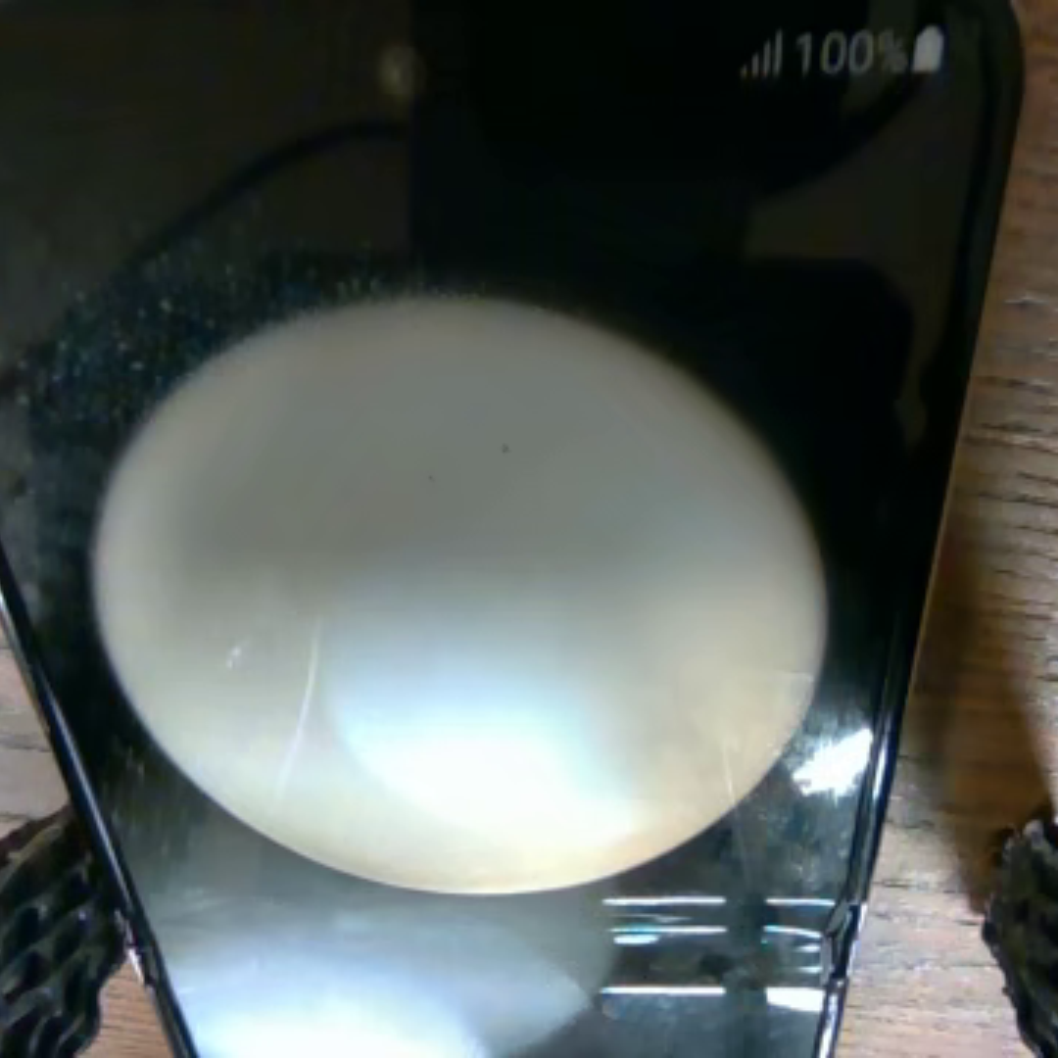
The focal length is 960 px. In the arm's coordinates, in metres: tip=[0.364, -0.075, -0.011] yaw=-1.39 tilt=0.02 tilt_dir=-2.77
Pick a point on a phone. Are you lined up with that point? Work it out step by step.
Phone: at (145, 177)
Spot straight below the gripper: (570, 869)
Error right in the image ≈ -0.029 m
Error up in the image ≈ 0.066 m
Image right, in the arm's axes = (cos(yaw), sin(yaw)) = (cos(-1.39), sin(-1.39)) = (0.180, -0.984)
Image up, in the arm's axes = (-sin(yaw), cos(yaw)) = (0.984, 0.180)
Move = error right × image right + error up × image up = -0.029 × (0.180, -0.984) + 0.066 × (0.984, 0.180) = (0.060, 0.040) m
Target = tip + move = (0.364, -0.075) + (0.060, 0.040) = (0.424, -0.035) m
Length of the move = √(0.060² + 0.040²) = 0.072 m
Lined up (within 0.02 m)? 0.072 ≥ 0.02, so no
